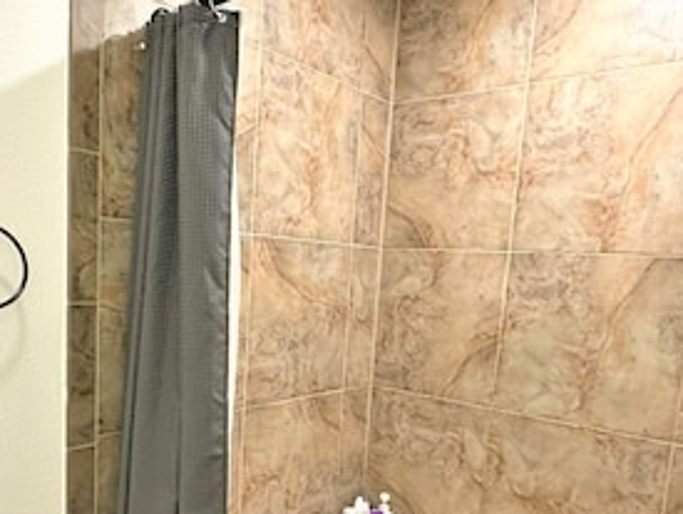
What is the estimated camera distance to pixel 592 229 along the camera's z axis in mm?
1704

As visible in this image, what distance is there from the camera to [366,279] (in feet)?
6.48

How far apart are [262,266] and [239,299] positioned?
11 centimetres

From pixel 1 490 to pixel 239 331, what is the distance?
2.18ft

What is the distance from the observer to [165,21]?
47.8 inches

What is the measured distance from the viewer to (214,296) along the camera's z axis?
114 centimetres

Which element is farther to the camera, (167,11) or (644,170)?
(644,170)

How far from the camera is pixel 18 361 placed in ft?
3.59

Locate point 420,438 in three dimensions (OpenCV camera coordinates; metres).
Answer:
(0.23, 0.58, 1.92)

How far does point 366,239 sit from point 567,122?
2.00ft

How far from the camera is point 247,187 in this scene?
155cm

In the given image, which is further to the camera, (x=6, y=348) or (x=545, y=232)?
(x=545, y=232)

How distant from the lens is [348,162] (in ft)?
6.18

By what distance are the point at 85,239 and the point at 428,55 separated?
1227 millimetres

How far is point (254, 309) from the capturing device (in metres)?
1.58

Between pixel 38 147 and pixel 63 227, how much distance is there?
0.15 meters

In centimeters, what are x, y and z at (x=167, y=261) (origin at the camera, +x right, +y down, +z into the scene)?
(-35, 2, 119)

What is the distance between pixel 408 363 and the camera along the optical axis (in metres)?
1.96

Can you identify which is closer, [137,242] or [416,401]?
[137,242]

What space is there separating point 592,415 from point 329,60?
1179 millimetres

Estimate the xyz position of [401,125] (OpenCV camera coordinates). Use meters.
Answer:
(0.16, -0.38, 2.04)
